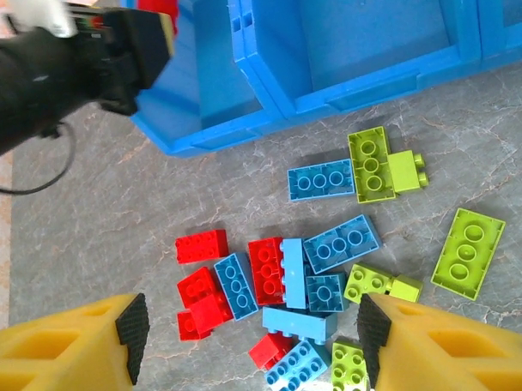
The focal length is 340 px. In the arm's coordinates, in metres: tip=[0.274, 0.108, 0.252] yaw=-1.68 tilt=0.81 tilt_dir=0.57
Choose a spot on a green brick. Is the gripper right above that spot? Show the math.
Green brick: at (475, 232)
Where the gripper would land: (404, 255)
Gap right in the picture ≈ 0.054 m
Gap up in the picture ≈ 0.019 m
Picture right, in the arm's axes = (cos(yaw), sin(yaw)) = (cos(-1.68), sin(-1.68)) = (-0.109, -0.994)
Picture up, in the arm's axes = (-sin(yaw), cos(yaw)) = (0.994, -0.109)
Move = gap right · picture right + gap up · picture up = 0.054 · (-0.109, -0.994) + 0.019 · (0.994, -0.109) = (0.013, -0.056) m
Goal = tip + move = (0.274, 0.108) + (0.013, -0.056) = (0.287, 0.052) m
Length of the move = √(0.013² + (-0.056)²) = 0.057 m
Lined up (within 0.02 m)? 0.057 ≥ 0.02, so no
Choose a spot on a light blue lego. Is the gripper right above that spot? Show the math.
Light blue lego: at (355, 238)
Where the gripper would land: (404, 255)
Gap right in the picture ≈ -0.037 m
Gap up in the picture ≈ 0.014 m
Picture right, in the arm's axes = (cos(yaw), sin(yaw)) = (cos(-1.68), sin(-1.68)) = (-0.109, -0.994)
Picture up, in the arm's axes = (-sin(yaw), cos(yaw)) = (0.994, -0.109)
Move = gap right · picture right + gap up · picture up = -0.037 · (-0.109, -0.994) + 0.014 · (0.994, -0.109) = (0.018, 0.035) m
Goal = tip + move = (0.274, 0.108) + (0.018, 0.035) = (0.292, 0.143) m
Length of the move = √(0.018² + 0.035²) = 0.039 m
Lined up (within 0.02 m)? 0.039 ≥ 0.02, so no
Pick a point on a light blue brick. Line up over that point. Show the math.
Light blue brick: at (328, 178)
Where the gripper would land: (404, 255)
Gap right in the picture ≈ -0.060 m
Gap up in the picture ≈ 0.071 m
Picture right, in the arm's axes = (cos(yaw), sin(yaw)) = (cos(-1.68), sin(-1.68)) = (-0.109, -0.994)
Picture up, in the arm's axes = (-sin(yaw), cos(yaw)) = (0.994, -0.109)
Move = gap right · picture right + gap up · picture up = -0.060 · (-0.109, -0.994) + 0.071 · (0.994, -0.109) = (0.077, 0.052) m
Goal = tip + move = (0.274, 0.108) + (0.077, 0.052) = (0.351, 0.160) m
Length of the move = √(0.077² + 0.052²) = 0.093 m
Already lined up (within 0.02 m)? 0.093 ≥ 0.02, so no
